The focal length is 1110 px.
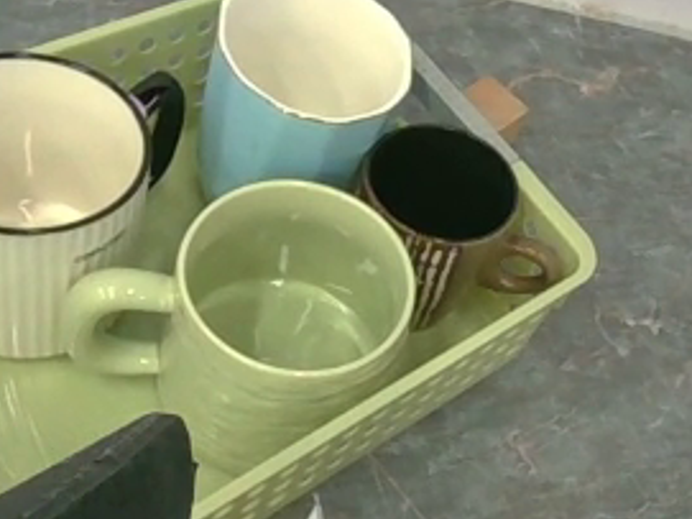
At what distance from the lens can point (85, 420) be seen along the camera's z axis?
1.559ft

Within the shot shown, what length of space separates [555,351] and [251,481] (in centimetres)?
20.6

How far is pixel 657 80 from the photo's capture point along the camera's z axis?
2.189 ft

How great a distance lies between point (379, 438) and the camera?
0.474 m

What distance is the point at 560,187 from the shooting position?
1.972 feet

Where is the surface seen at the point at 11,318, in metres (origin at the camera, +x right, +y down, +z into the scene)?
(-0.127, 0.023, 0.452)

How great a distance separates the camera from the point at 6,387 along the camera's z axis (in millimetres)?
477

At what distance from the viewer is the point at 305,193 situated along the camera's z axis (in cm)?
45.3

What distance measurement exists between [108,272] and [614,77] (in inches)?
14.14

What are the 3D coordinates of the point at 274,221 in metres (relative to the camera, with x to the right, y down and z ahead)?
(-0.027, -0.015, 0.463)

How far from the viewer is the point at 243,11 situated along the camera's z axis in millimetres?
471

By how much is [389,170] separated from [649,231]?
0.187 meters

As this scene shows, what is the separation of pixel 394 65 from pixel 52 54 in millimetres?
136

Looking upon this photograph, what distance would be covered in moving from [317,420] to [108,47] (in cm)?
18.7

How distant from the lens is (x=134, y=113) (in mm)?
451

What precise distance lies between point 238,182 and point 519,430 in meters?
0.170

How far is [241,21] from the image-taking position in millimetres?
472

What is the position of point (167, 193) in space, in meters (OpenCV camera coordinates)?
(-0.080, -0.030, 0.537)
